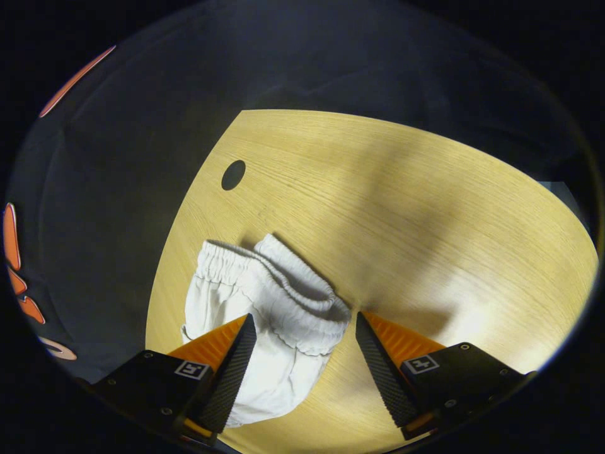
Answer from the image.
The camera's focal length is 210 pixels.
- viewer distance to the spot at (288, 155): 24.6 centimeters
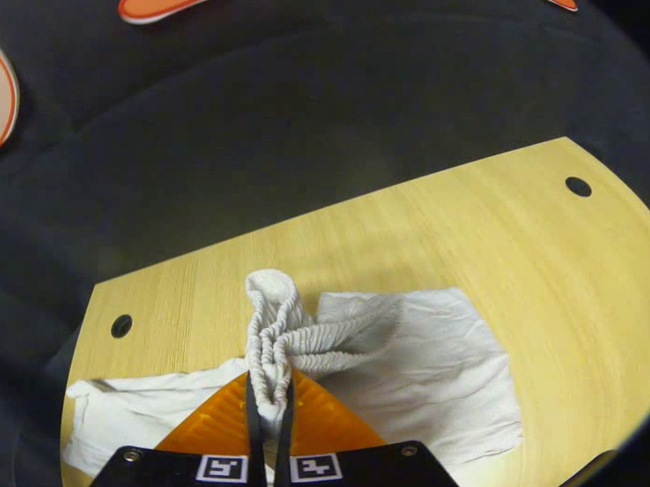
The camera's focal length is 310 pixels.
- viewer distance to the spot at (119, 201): 32.8 centimeters
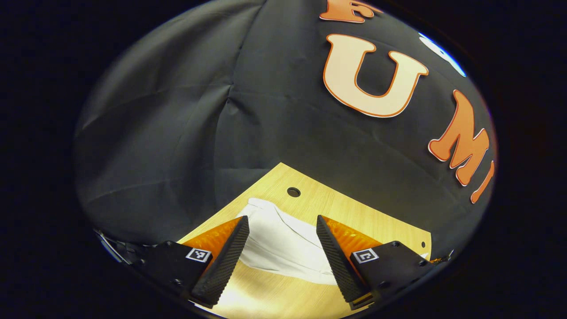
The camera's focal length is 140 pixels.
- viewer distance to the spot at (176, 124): 35.3 centimeters
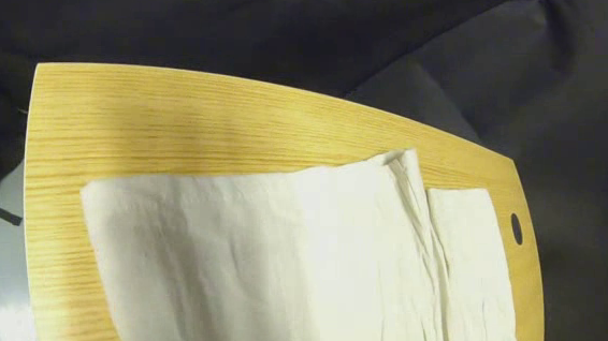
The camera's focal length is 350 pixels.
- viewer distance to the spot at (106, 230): 13.1 centimeters
